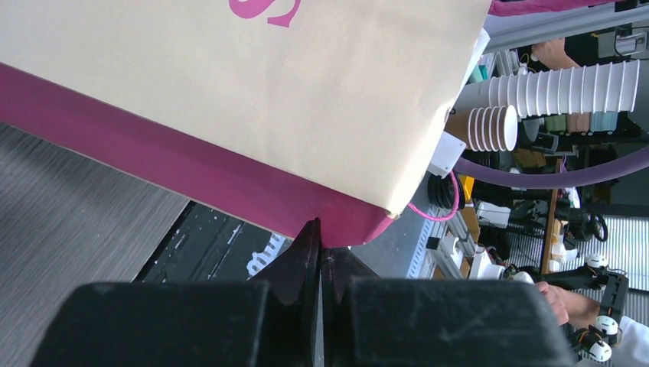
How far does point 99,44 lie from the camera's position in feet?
0.402

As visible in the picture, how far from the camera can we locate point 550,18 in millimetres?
600

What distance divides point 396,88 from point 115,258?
0.901 feet

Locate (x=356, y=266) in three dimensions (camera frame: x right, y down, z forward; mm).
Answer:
(9, 22, 91)

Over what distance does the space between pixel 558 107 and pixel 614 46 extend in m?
0.311

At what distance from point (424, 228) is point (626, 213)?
3.807m

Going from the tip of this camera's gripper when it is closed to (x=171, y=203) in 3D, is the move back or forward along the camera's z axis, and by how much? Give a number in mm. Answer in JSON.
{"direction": "forward", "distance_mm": 163}

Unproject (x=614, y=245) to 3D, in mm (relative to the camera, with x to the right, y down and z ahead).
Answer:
(2794, 573, 3151)

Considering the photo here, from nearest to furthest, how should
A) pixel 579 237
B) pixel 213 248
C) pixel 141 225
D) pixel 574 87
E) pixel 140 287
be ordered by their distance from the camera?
pixel 140 287
pixel 141 225
pixel 213 248
pixel 574 87
pixel 579 237

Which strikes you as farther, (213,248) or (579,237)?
(579,237)

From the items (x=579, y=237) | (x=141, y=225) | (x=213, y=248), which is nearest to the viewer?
(x=141, y=225)

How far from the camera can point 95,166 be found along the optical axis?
26.5 cm

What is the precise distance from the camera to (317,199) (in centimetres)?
13.0

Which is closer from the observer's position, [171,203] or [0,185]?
[0,185]

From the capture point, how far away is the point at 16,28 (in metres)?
0.125

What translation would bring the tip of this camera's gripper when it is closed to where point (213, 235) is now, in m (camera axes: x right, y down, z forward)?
(-0.114, 0.035, 0.197)

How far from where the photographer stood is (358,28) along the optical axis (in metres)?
0.120

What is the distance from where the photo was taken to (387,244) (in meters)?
0.614

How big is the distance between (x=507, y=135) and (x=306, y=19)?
2.050ft

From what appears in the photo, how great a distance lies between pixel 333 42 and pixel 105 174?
241 mm

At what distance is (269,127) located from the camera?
120 mm

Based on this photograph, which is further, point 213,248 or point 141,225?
point 213,248

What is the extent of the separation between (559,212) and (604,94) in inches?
94.72

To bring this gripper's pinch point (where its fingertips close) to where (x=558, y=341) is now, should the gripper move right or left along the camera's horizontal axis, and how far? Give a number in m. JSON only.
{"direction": "right", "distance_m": 0.025}

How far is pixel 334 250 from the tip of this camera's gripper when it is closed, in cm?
4.6

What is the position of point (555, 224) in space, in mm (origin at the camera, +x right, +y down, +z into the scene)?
(1701, 285, 2412)

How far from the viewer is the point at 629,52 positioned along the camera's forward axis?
29.80 inches
